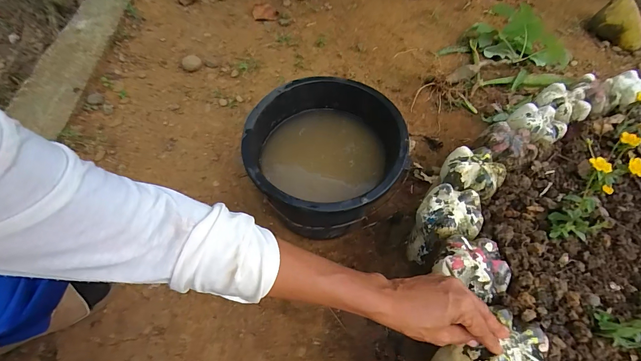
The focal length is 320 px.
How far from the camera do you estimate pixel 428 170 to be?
748 millimetres

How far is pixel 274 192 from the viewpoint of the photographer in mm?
469

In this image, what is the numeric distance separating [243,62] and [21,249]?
2.873 ft

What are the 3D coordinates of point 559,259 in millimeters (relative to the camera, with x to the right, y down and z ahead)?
(325, 108, 436)

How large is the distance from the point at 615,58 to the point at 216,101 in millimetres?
1362

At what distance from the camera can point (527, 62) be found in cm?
102.5

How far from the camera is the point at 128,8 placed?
1.110 metres

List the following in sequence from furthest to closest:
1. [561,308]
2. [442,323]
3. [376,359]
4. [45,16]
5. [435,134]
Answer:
[45,16], [435,134], [376,359], [561,308], [442,323]

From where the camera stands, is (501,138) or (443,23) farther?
(443,23)

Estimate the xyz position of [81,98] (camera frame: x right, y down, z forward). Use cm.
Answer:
(-62.1, -21.2, 83.4)

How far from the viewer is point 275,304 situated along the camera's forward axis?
22.74 inches

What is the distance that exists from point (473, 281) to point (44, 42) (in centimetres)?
220.4

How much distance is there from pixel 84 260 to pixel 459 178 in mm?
485

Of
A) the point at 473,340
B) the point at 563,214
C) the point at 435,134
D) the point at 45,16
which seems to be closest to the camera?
the point at 473,340

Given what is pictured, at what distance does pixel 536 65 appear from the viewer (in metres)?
1.035

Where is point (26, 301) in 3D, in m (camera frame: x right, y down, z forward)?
(-0.259, 0.106, 0.282)

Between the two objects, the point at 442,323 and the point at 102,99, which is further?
the point at 102,99

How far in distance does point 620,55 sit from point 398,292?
1396 millimetres

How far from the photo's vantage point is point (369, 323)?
1.853 ft

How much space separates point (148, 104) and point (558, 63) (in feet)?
4.063

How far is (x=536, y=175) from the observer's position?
20.94 inches

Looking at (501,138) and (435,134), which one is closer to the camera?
(501,138)

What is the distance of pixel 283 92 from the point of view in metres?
0.581
